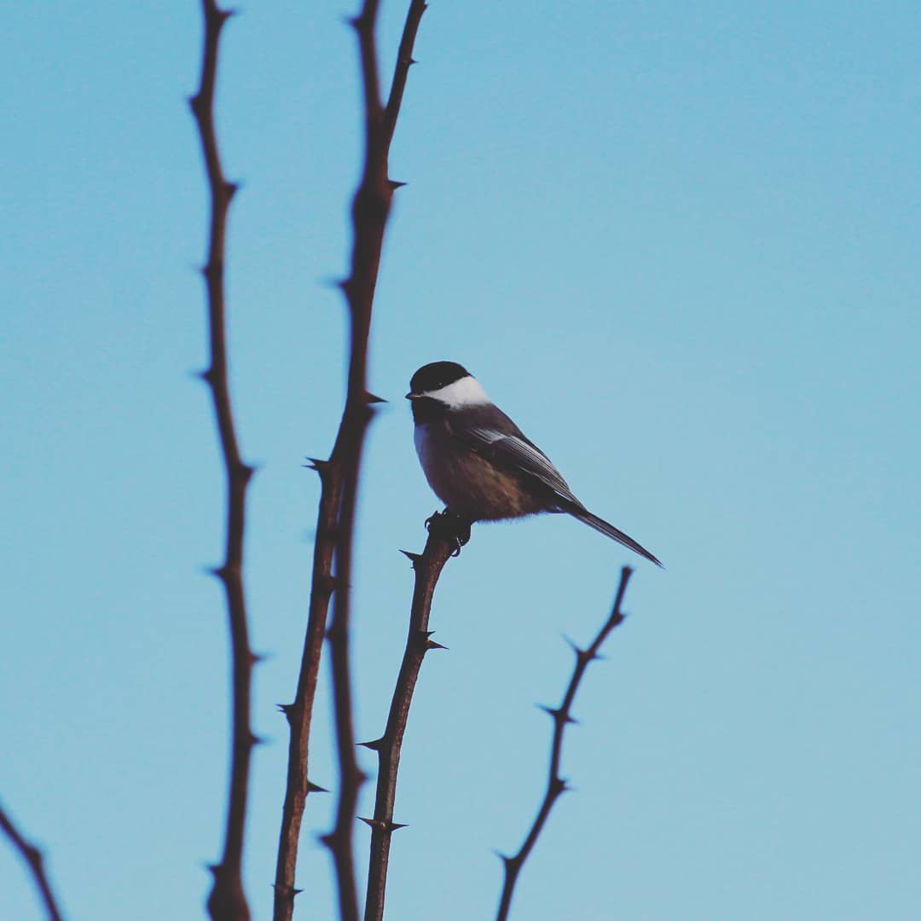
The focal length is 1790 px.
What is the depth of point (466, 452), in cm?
73.0
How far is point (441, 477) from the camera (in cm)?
73.3
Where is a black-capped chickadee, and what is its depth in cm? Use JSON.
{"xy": [487, 455], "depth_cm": 72.8}
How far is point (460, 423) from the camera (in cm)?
74.1
